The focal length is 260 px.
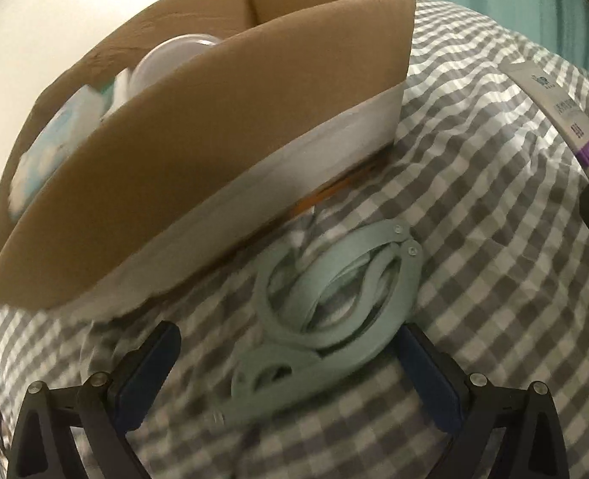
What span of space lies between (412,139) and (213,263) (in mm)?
137

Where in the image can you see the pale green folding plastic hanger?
[332, 298]

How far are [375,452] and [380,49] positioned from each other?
14.8 cm

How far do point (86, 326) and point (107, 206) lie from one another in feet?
0.403

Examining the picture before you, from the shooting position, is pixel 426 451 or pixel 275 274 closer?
pixel 426 451

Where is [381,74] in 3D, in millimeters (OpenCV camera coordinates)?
(33, -63, 81)

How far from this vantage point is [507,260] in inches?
3.59

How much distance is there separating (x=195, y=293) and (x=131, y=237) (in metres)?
0.061

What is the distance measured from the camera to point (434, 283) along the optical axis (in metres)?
0.103

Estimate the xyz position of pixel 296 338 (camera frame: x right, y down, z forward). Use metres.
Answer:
(0.001, 0.042, 0.107)

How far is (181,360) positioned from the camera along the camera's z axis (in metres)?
0.116

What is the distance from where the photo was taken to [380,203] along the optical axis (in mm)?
129

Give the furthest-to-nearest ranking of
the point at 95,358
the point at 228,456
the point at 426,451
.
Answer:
the point at 95,358, the point at 228,456, the point at 426,451

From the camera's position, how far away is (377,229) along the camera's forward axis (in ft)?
0.399

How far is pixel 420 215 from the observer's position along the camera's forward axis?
11.9 centimetres

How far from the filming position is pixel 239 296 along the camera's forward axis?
0.126 meters

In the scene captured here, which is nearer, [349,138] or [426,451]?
[426,451]

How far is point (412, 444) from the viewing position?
7.0 centimetres
